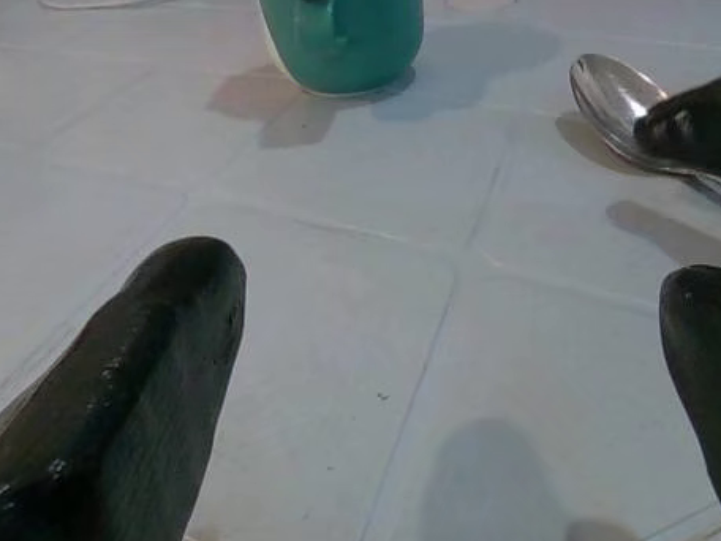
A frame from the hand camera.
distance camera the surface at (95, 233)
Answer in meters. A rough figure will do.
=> 0.23 m
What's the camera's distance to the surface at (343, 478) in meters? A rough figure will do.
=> 0.14 m
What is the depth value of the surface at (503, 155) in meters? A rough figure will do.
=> 0.24 m
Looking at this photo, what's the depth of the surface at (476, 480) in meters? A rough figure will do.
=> 0.14 m
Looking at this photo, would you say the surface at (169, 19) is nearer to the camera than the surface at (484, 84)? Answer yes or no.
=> no
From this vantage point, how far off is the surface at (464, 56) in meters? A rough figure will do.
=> 0.32 m
